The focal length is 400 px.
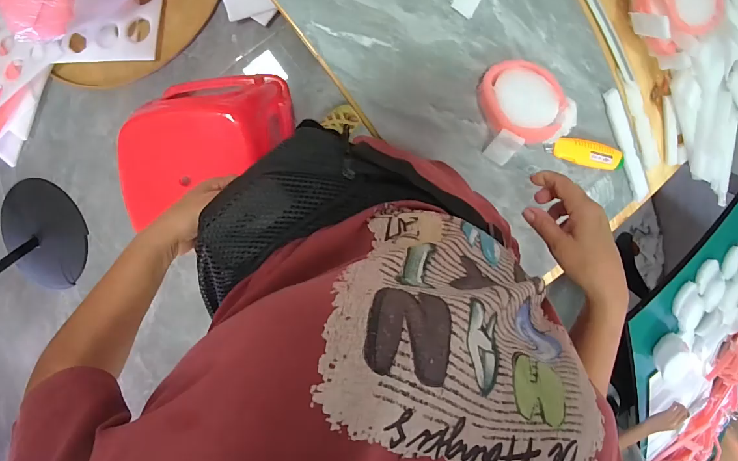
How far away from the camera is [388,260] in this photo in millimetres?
211

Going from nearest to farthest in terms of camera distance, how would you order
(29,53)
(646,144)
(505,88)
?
(505,88), (646,144), (29,53)

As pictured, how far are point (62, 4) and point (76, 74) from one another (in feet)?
1.27

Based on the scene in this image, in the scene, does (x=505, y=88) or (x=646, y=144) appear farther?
(x=646, y=144)

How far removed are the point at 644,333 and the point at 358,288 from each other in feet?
2.64

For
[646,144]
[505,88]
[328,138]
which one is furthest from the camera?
[646,144]

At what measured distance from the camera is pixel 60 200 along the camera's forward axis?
111.7 cm

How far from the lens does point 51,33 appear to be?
655 millimetres

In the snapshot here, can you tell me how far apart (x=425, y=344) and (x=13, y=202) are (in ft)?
5.44

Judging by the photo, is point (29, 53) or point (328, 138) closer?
point (328, 138)

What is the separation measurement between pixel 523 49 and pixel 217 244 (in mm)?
436

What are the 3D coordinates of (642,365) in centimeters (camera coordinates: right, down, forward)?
(64.1, 30.6, 72.0)

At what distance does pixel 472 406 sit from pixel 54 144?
1.46 meters

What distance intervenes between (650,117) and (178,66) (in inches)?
47.01

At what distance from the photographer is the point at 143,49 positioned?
96.7cm

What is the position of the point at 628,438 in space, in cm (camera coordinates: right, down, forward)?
(71.1, 54.5, 78.7)

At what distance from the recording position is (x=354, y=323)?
157 millimetres

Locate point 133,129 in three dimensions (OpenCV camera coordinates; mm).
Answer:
(-441, -194, 645)

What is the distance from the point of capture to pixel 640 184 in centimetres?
53.5

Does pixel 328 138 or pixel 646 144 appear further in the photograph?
pixel 646 144

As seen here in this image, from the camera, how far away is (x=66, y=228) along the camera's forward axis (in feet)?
3.82

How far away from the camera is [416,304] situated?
0.18 m

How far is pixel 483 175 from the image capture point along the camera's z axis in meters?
0.50
